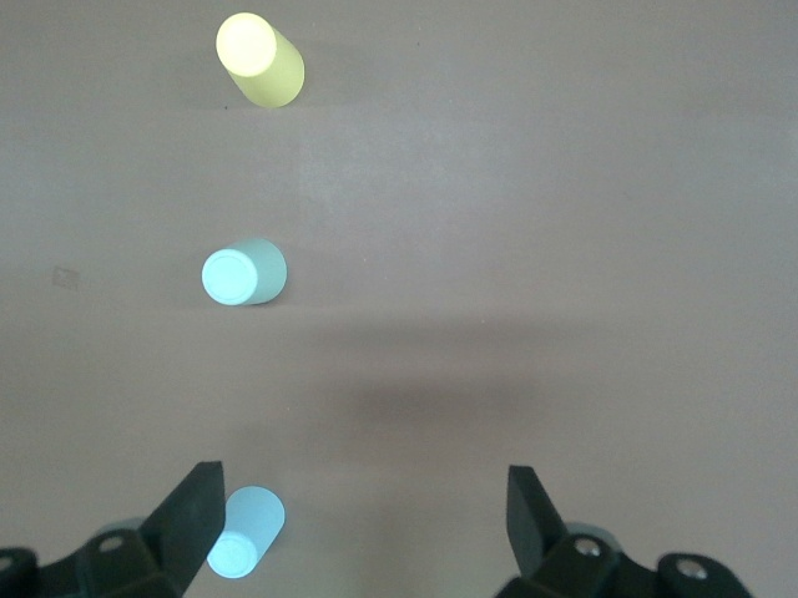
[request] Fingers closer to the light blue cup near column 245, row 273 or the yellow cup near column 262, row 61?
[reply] The light blue cup.
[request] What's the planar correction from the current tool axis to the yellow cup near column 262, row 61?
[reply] Left: 117 mm; up: 249 mm.
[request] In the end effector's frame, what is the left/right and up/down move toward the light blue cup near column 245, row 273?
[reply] Left: 142 mm; up: 50 mm.
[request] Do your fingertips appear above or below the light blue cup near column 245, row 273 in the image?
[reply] Below.
